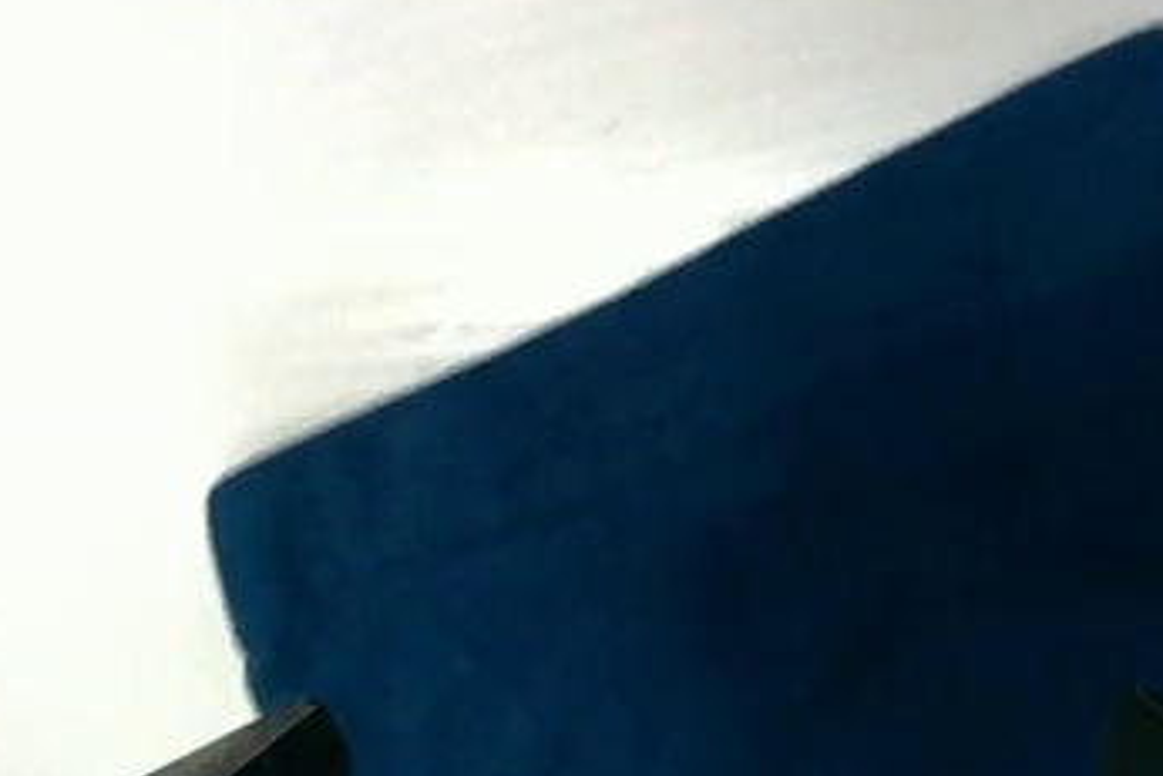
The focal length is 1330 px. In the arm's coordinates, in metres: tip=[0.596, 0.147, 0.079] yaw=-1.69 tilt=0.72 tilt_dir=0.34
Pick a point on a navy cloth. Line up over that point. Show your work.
Navy cloth: at (717, 626)
Going straight down, the gripper lands at: (830, 630)
Offset right in the image ≈ -0.017 m
Offset up in the image ≈ -0.001 m
Image right, in the arm's axes = (cos(yaw), sin(yaw)) = (cos(-1.69), sin(-1.69)) = (-0.119, -0.993)
Image up, in the arm's axes = (-sin(yaw), cos(yaw)) = (0.993, -0.119)
Move = offset right × image right + offset up × image up = -0.017 × (-0.119, -0.993) + (-0.001) × (0.993, -0.119) = (0.001, 0.017) m
Goal = tip + move = (0.596, 0.147) + (0.001, 0.017) = (0.597, 0.164) m
Distance to move = √(0.001² + 0.017²) = 0.017 m
Lined up before moving (within 0.02 m)? 0.017 < 0.02, so yes
